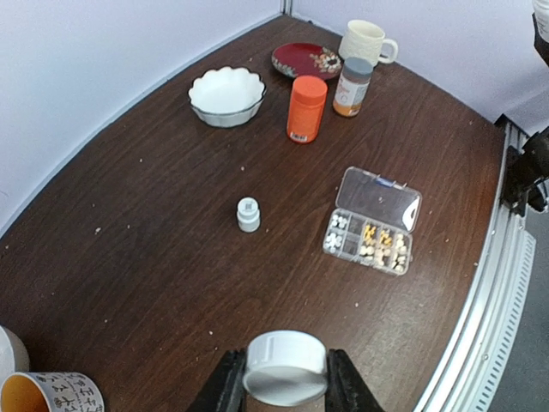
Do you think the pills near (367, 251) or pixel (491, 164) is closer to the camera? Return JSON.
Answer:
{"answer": "pills near (367, 251)"}
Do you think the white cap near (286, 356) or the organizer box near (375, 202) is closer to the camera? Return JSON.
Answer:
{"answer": "white cap"}
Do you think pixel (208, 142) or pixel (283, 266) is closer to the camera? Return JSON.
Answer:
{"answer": "pixel (283, 266)"}
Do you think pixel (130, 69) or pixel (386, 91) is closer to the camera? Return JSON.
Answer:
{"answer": "pixel (130, 69)"}
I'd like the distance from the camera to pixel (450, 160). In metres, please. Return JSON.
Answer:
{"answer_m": 0.501}
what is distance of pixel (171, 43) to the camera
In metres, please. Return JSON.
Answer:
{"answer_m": 0.519}
